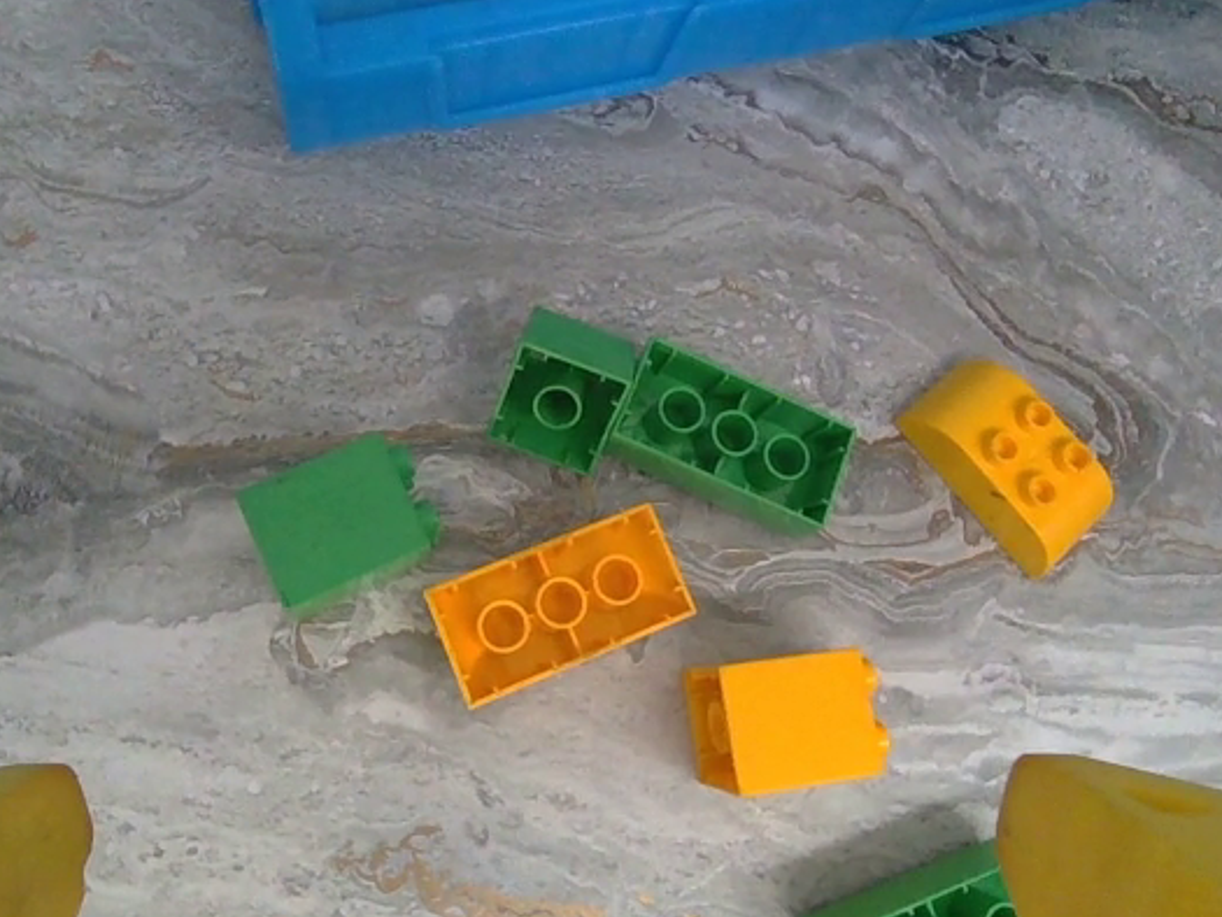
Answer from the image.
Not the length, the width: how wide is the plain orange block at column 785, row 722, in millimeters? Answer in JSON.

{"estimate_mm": 32}

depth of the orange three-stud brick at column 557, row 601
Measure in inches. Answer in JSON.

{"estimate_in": 9.4}

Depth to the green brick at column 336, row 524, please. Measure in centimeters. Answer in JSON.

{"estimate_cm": 22.2}

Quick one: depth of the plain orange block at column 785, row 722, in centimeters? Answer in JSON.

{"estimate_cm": 22.5}

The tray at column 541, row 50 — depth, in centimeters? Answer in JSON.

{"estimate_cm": 23.9}

